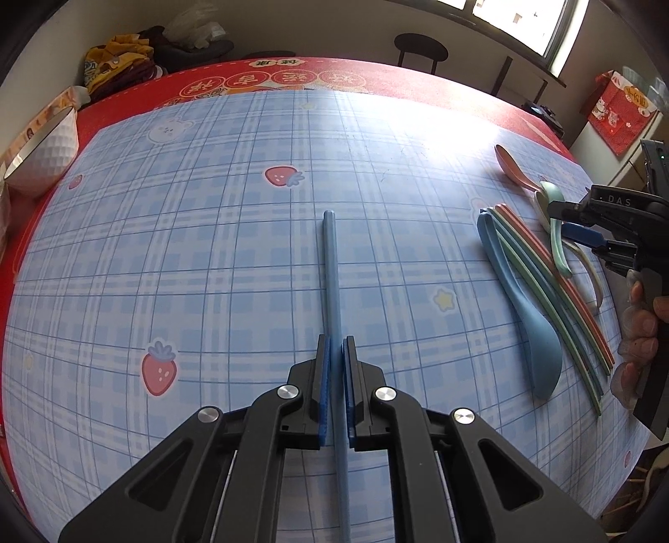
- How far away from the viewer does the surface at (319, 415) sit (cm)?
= 7.2
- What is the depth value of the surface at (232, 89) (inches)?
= 10.6
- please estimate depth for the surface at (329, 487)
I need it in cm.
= 9.6
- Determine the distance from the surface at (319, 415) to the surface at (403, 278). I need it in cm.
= 10.4
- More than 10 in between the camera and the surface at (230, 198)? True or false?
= False
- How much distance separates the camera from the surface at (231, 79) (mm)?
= 287
